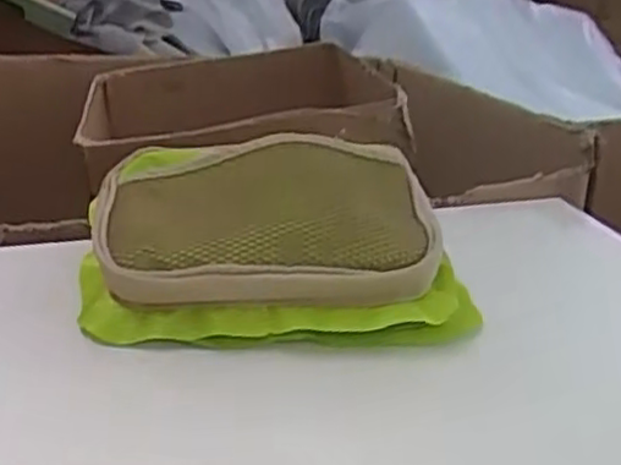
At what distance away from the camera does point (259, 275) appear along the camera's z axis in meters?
0.46

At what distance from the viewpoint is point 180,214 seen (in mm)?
549

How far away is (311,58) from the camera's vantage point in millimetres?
1029

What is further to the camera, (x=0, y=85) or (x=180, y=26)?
(x=180, y=26)

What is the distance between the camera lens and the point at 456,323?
501mm

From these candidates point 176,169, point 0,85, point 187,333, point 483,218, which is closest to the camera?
point 187,333

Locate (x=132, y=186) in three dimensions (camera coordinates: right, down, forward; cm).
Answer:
(-11.3, -2.9, 53.3)

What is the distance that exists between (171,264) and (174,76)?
1.949 feet

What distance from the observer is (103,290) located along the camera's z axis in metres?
0.48

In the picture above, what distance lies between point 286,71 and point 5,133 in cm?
35.6

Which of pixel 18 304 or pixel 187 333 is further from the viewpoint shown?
pixel 18 304

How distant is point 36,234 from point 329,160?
212 millimetres

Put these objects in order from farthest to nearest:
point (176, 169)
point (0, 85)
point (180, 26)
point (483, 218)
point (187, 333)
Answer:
point (180, 26), point (0, 85), point (483, 218), point (176, 169), point (187, 333)

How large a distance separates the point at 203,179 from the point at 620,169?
103.8 cm

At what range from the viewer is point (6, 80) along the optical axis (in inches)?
38.39

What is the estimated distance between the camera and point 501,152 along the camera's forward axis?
2.803 feet

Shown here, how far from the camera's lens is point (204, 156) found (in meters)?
0.54

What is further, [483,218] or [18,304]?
[483,218]

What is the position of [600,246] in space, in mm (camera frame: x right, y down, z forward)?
(226, 11, 664)

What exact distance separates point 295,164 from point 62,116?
58.3cm

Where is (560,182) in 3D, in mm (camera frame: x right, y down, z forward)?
(222, -44, 757)

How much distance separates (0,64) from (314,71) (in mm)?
374

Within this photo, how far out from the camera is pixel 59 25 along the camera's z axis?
174.6 centimetres
